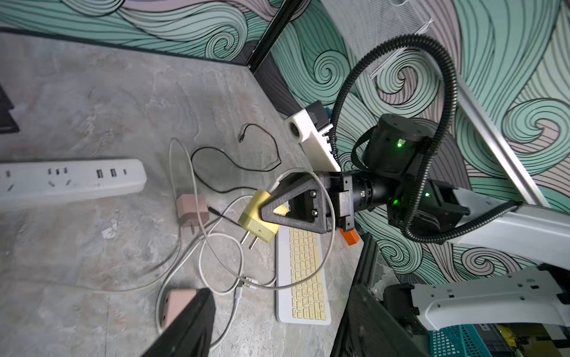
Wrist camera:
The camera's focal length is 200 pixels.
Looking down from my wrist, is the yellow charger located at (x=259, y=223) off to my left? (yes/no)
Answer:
yes
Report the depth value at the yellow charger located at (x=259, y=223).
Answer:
22.3 cm
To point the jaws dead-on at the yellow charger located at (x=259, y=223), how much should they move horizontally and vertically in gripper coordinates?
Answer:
left by 2.5 cm; down by 5.2 cm
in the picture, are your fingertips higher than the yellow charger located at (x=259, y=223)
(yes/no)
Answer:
no
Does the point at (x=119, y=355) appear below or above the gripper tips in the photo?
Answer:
below
